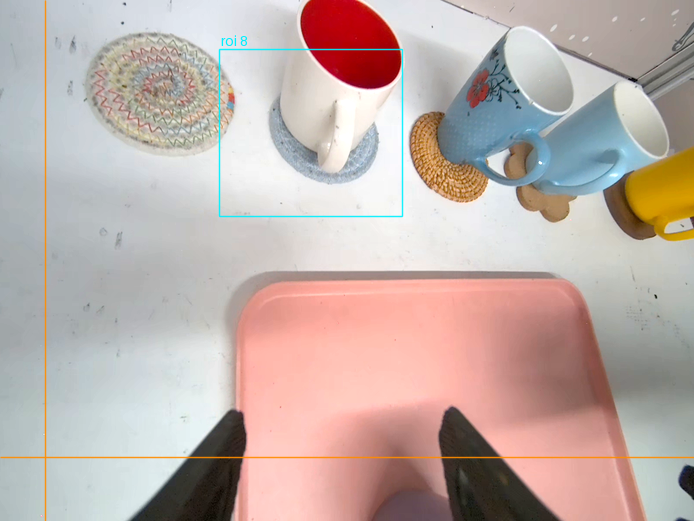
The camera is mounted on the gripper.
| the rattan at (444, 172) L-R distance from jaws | Right 0.116 meters |
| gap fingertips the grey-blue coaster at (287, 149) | 0.222 meters |
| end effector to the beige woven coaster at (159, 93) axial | 0.201 meters |
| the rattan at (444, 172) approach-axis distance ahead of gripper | 0.267 meters |
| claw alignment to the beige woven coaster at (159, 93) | Left 0.145 meters, up 0.090 meters |
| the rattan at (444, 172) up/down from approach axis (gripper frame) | Up 0.018 meters |
